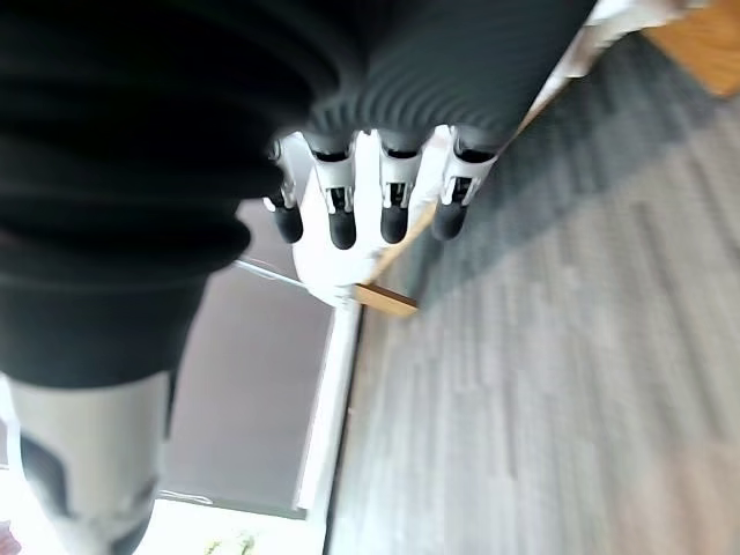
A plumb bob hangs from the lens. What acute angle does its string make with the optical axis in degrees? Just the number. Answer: 71
